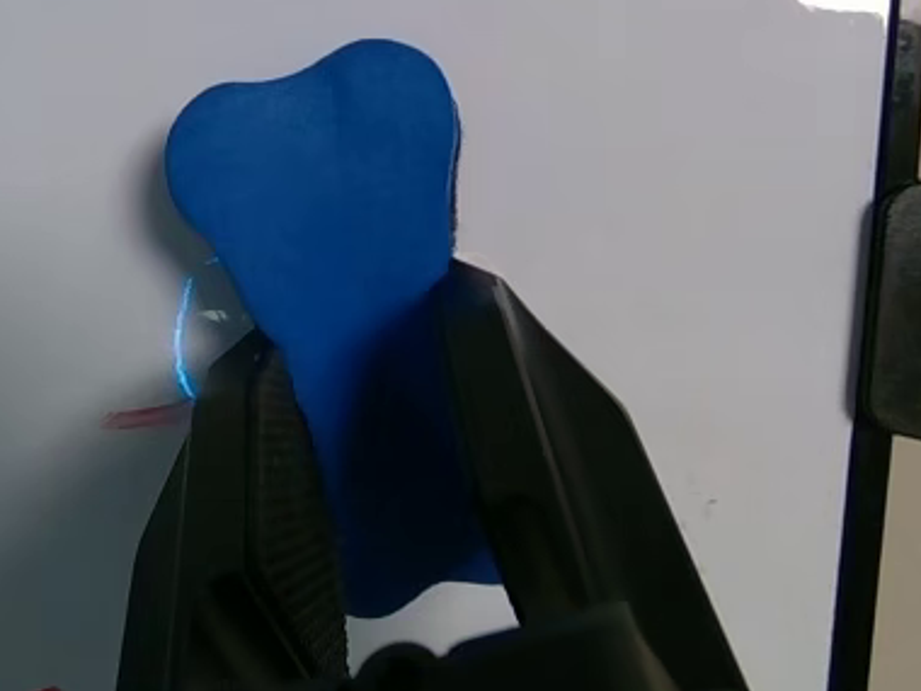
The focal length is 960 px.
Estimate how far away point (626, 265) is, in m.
0.175
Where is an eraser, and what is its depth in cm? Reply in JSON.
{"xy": [330, 219], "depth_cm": 12.8}
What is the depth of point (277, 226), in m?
0.128
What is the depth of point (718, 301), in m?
0.177
